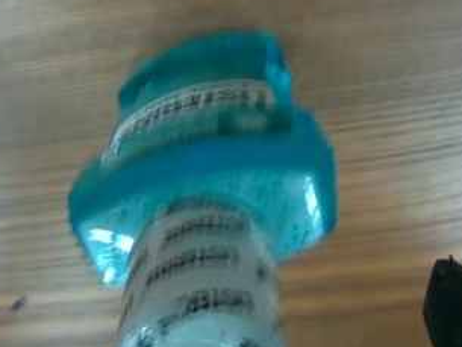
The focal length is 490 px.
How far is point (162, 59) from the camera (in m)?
0.238
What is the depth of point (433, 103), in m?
0.249
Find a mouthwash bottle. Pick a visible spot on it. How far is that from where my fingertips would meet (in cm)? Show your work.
Where the fingertips would meet: at (188, 282), depth ≈ 9.5 cm
Mouthwash bottle: at (202, 199), depth ≈ 12.2 cm
Forward = object depth − fingertip depth = 12.2 − 9.5 = 2.7 cm
Right of the fingertips ≈ 0.3 cm
Down from the fingertips ≈ -1.1 cm
Total distance = √(forward² + right² + down²) = √(2.7² + 0.3² + (-1.1)²) = 2.9 cm
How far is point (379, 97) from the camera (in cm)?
24.9
